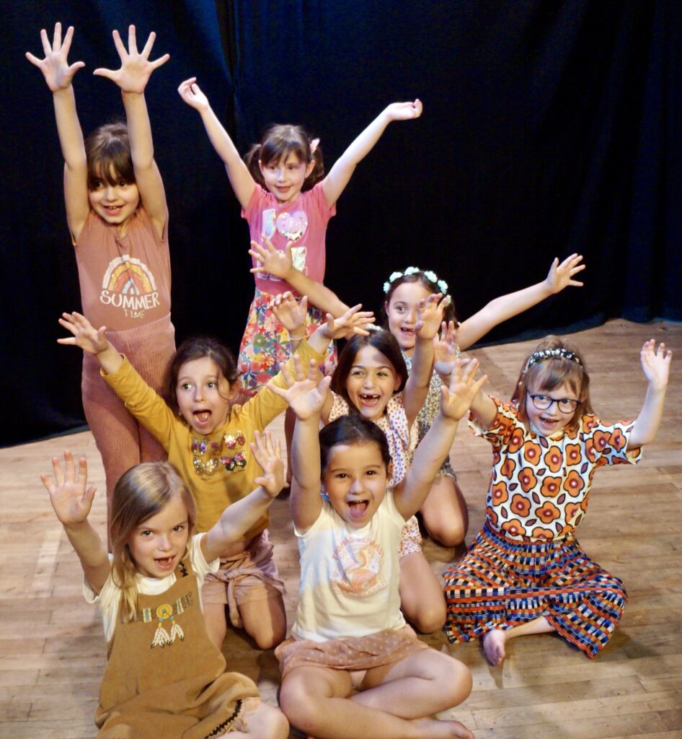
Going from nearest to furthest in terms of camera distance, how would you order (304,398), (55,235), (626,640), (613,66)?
(304,398)
(626,640)
(55,235)
(613,66)

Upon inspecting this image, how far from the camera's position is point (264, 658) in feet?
8.30

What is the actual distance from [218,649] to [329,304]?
48.9 inches

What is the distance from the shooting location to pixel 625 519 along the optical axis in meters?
3.16

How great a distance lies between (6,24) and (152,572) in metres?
2.20

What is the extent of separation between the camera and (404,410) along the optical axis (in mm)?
2838

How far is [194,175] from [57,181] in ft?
1.84

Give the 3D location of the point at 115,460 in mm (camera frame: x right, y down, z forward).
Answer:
(-668, 271, 2750)

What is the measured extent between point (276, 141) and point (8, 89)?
108cm

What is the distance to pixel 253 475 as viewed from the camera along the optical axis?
263 cm

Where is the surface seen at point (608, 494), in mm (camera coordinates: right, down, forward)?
(955, 447, 3314)

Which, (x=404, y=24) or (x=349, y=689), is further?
(x=404, y=24)

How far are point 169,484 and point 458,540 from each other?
1217mm

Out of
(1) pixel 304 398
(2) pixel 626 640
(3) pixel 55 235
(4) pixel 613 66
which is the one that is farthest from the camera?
(4) pixel 613 66

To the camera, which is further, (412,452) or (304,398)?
(412,452)

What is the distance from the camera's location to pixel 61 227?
357 cm

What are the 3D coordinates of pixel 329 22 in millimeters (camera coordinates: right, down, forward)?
(-47, -1472, 3939)

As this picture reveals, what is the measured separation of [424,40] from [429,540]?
7.60ft

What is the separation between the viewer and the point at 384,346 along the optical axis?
2715 millimetres

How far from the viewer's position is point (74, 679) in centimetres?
245

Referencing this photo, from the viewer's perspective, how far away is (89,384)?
106 inches

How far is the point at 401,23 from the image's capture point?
4078mm

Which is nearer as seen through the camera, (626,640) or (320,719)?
(320,719)
